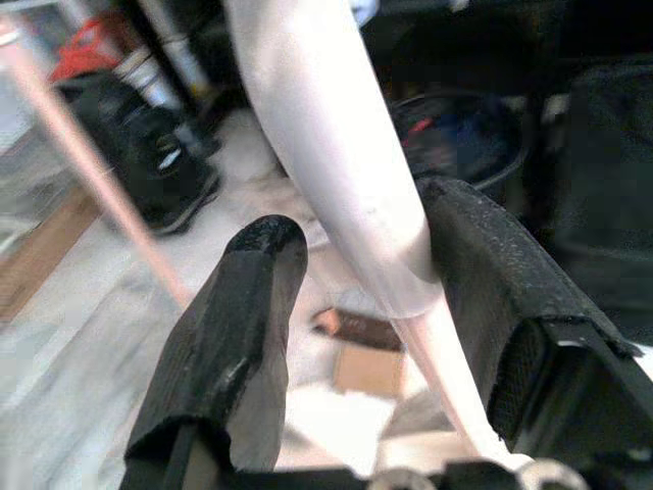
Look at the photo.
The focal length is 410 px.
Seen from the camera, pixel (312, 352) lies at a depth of 792 mm.
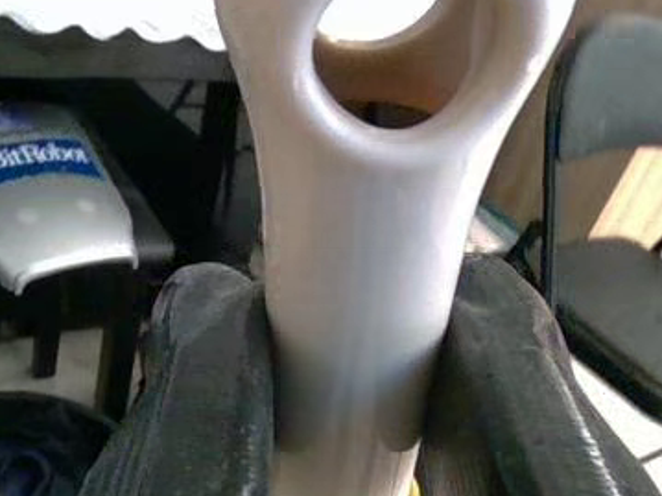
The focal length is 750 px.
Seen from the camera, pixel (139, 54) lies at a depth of 676 mm.
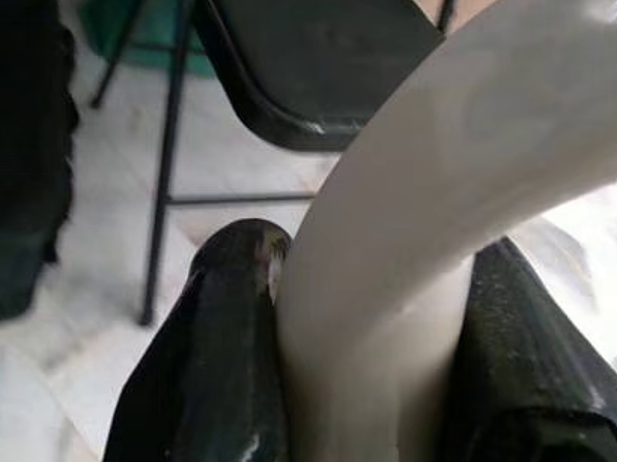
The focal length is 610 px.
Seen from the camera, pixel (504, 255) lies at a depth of 70 mm.
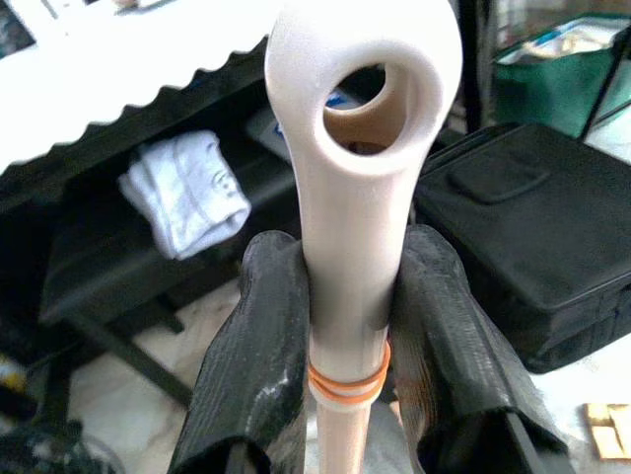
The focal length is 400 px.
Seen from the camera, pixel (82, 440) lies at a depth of 789 mm.
